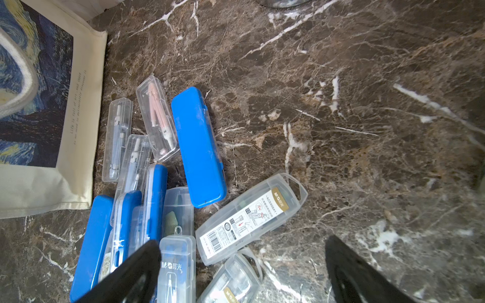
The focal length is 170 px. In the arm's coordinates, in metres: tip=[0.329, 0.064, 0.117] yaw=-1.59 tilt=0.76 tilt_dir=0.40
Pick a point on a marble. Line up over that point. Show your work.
Marble: pixel (342, 89)
Where the gripper would land: (272, 221)
Error right in the picture ≈ 0.078 m
Error up in the picture ≈ 0.134 m
Picture right, in the arm's axes = (cos(yaw), sin(yaw)) = (cos(-1.59), sin(-1.59)) = (-0.019, -1.000)
Picture up, in the arm's axes = (-sin(yaw), cos(yaw)) = (1.000, -0.019)
Move = error right × picture right + error up × picture up = 0.078 × (-0.019, -1.000) + 0.134 × (1.000, -0.019) = (0.133, -0.081) m
Target = tip + move = (0.329, 0.064) + (0.133, -0.081) = (0.462, -0.017) m
Distance to move = √(0.133² + (-0.081)²) = 0.156 m
Lined up to begin with (within 0.02 m)? 0.156 ≥ 0.02, so no
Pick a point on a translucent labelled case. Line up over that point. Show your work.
Translucent labelled case: pixel (118, 126)
Where the gripper would land: (272, 221)
Error right in the picture ≈ -0.272 m
Error up in the picture ≈ 0.130 m
Picture right, in the arm's axes = (cos(yaw), sin(yaw)) = (cos(-1.59), sin(-1.59)) = (-0.019, -1.000)
Picture up, in the arm's axes = (-sin(yaw), cos(yaw)) = (1.000, -0.019)
Move = error right × picture right + error up × picture up = -0.272 × (-0.019, -1.000) + 0.130 × (1.000, -0.019) = (0.135, 0.270) m
Target = tip + move = (0.329, 0.064) + (0.135, 0.270) = (0.464, 0.334) m
Distance to move = √(0.135² + 0.270²) = 0.302 m
Lined up to begin with (within 0.02 m)? 0.302 ≥ 0.02, so no
